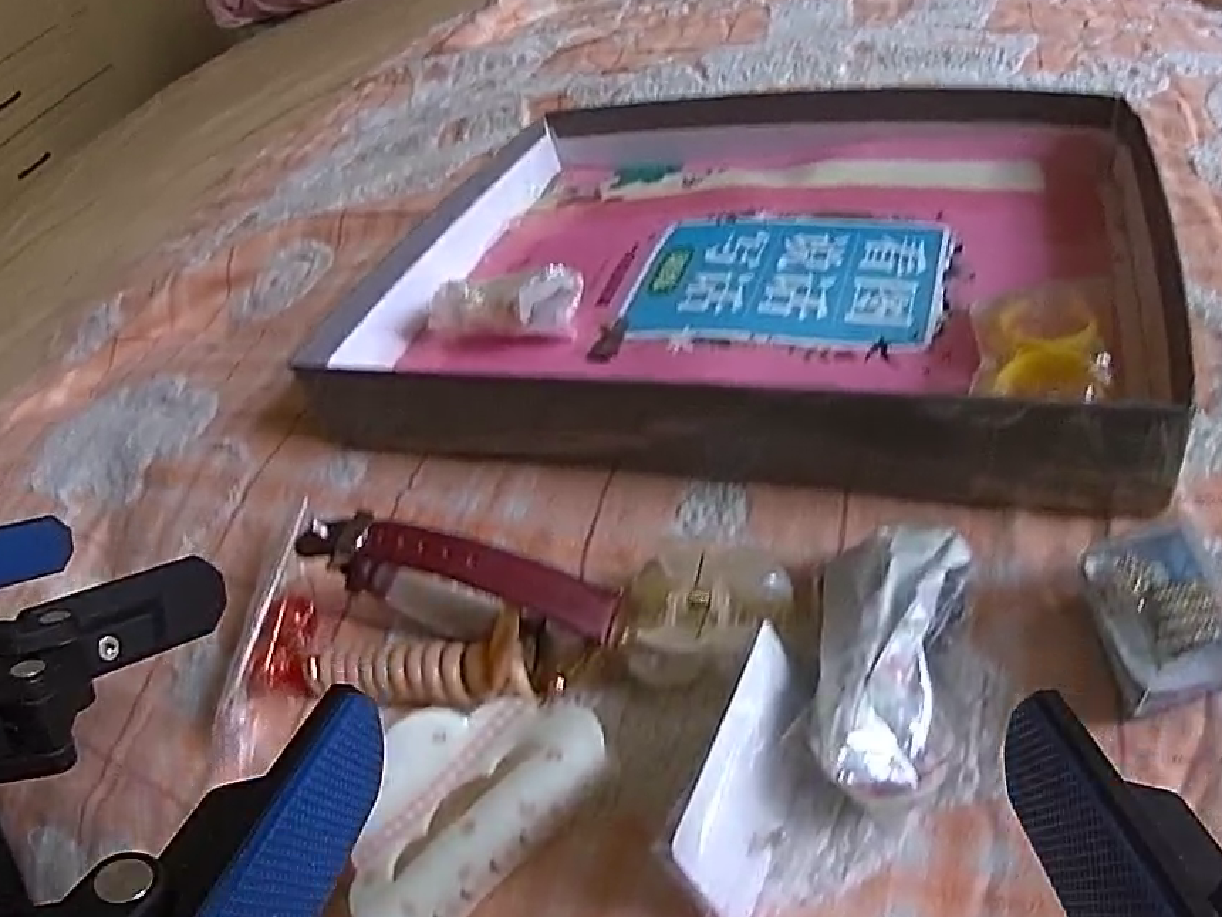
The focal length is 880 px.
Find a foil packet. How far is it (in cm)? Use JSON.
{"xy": [880, 660], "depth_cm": 19.1}
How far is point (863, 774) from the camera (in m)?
0.179
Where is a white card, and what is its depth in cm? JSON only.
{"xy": [738, 781], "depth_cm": 17.4}
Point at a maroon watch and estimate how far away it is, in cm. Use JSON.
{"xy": [475, 567], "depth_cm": 22.3}
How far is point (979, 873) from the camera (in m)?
0.173
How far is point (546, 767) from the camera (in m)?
0.191
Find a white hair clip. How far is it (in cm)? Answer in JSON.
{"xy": [475, 802], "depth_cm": 18.8}
